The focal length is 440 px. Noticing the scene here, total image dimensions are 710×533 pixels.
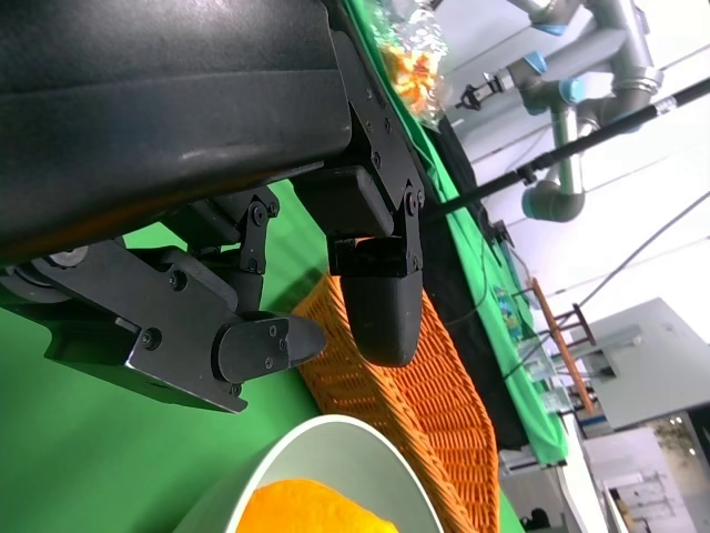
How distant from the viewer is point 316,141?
84 millimetres

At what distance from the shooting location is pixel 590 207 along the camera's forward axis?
1.968 metres

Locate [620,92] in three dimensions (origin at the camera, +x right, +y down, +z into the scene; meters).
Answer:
(0.884, -0.598, 1.476)

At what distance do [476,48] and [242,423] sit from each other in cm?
181.4

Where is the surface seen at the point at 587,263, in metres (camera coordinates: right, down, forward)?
(1.060, -0.017, 2.046)

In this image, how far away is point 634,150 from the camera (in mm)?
1848

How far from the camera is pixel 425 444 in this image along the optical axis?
32.6 centimetres

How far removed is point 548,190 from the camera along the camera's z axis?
1478 millimetres

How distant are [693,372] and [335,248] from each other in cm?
147.8

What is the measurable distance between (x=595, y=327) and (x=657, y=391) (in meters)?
0.388

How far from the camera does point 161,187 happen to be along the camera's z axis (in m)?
0.058

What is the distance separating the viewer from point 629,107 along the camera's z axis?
1465 millimetres

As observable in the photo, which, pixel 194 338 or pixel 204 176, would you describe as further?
pixel 194 338

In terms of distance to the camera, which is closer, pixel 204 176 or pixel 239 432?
pixel 204 176

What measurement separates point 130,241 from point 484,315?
78.0 centimetres

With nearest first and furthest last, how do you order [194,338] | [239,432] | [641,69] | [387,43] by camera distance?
[194,338] < [239,432] < [387,43] < [641,69]

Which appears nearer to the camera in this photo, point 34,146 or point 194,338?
point 34,146

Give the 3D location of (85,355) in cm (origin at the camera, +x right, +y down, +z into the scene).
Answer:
(-5.3, 1.7, 8.2)

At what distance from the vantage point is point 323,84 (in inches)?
3.35

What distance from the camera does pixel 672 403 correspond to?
118.8 cm

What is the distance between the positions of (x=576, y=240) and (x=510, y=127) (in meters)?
0.630

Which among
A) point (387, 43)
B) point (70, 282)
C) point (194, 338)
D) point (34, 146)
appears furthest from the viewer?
point (387, 43)

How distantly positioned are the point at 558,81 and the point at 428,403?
1159 mm
